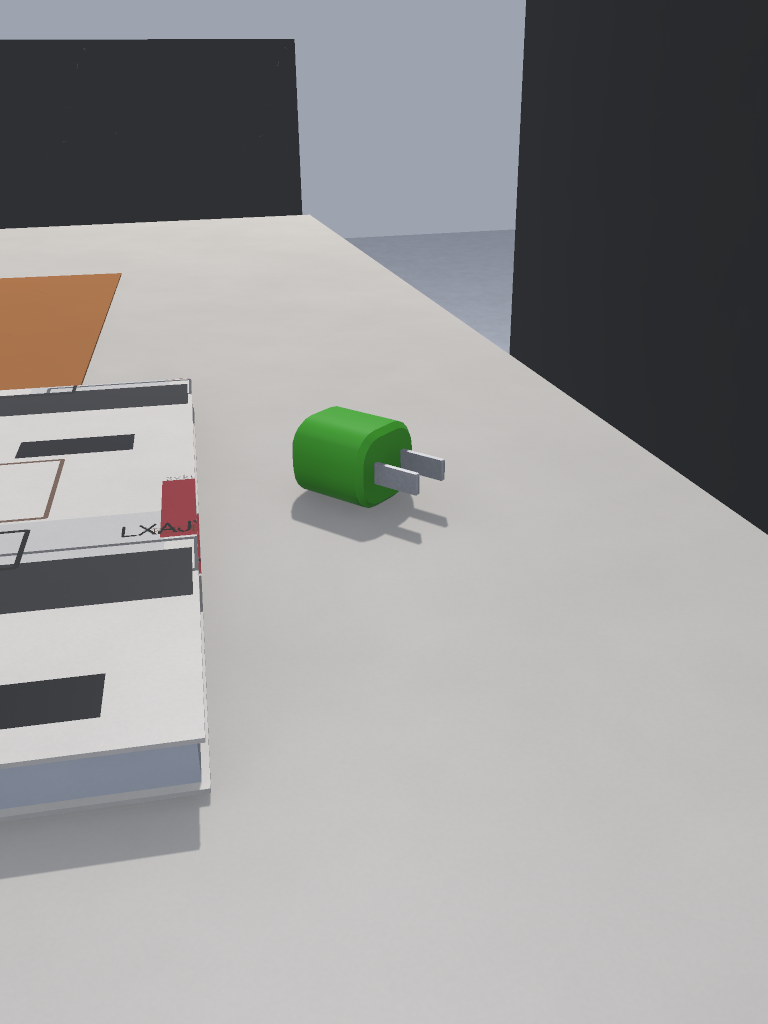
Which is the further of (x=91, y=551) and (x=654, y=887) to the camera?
(x=91, y=551)

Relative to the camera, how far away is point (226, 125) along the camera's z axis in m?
0.888

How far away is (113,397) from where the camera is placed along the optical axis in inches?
13.03

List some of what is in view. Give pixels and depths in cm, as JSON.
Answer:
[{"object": "plug", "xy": [359, 457], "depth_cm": 26.4}]

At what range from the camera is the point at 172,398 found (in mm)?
329

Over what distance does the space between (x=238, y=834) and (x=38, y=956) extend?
0.035 meters

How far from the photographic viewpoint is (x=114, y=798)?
16.4 cm

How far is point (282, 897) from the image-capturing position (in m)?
0.147

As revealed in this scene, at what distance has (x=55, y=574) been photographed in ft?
0.704

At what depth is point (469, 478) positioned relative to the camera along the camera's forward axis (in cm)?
29.6

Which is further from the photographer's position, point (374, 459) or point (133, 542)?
point (374, 459)

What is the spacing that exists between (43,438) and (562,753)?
0.637 feet

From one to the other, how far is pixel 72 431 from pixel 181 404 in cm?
3.9

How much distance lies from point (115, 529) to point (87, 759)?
0.085 meters

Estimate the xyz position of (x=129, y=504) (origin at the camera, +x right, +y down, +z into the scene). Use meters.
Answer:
(-0.067, -0.002, 0.249)

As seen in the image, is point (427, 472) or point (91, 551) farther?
point (427, 472)

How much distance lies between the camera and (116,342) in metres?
0.449

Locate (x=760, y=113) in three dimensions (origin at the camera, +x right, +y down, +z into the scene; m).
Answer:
(0.216, -0.228, 0.544)
